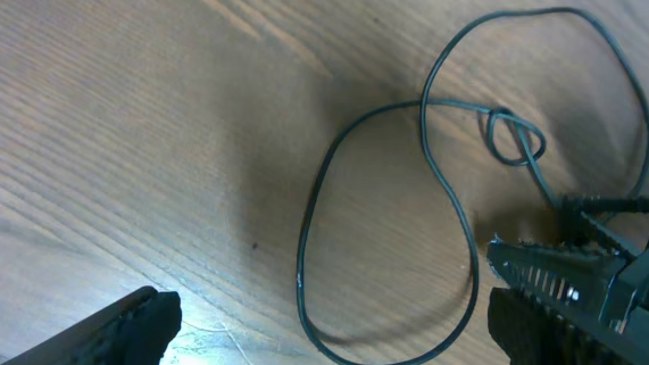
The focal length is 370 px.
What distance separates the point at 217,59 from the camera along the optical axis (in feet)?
0.865

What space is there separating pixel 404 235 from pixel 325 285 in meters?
0.067

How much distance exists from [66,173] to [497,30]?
1.143 feet

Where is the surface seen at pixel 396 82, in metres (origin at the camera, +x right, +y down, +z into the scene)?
(0.056, -0.079, 0.288)

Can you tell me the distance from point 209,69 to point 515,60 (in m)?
0.255

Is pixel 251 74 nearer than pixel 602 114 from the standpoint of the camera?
Yes

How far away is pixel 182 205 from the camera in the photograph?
242mm

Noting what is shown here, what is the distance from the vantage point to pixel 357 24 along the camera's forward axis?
291 mm

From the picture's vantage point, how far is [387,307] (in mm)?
255

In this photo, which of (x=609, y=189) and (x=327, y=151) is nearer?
(x=327, y=151)

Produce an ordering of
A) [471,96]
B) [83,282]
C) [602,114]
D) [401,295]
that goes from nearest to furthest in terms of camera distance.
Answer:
[83,282] → [401,295] → [471,96] → [602,114]

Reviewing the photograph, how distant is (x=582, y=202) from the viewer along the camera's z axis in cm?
27.8

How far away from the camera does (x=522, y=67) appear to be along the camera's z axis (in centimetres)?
31.5

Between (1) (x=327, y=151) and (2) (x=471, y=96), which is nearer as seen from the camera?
(1) (x=327, y=151)

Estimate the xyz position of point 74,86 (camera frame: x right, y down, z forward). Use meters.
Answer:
(-0.162, -0.062, 0.242)

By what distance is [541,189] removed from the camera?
0.973 ft

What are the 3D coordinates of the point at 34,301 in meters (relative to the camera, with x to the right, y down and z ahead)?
(-0.167, 0.069, 0.217)

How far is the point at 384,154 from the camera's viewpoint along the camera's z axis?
27.5 cm

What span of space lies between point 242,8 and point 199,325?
0.223m

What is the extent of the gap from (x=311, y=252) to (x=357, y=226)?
3.7cm

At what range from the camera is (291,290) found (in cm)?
24.5

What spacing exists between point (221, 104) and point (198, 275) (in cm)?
11.6

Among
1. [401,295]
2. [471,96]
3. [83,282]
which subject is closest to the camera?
[83,282]
